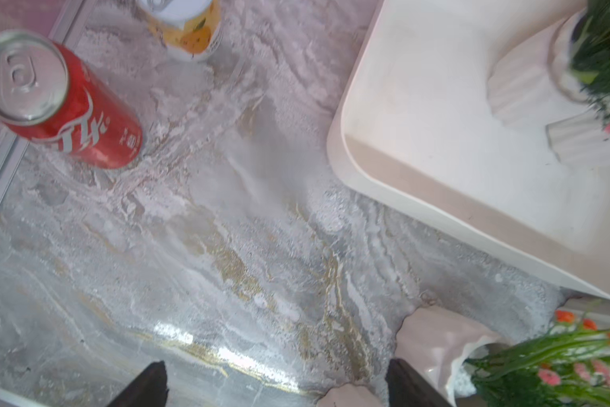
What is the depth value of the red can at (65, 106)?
17.0 centimetres
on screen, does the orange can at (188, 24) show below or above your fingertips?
above
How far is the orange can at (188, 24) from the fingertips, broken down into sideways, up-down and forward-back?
left 7.9 centimetres, then up 12.7 centimetres, then forward 22.0 centimetres
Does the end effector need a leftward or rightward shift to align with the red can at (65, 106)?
left
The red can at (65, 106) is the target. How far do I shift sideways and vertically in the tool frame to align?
left 13.6 centimetres, then up 7.2 centimetres
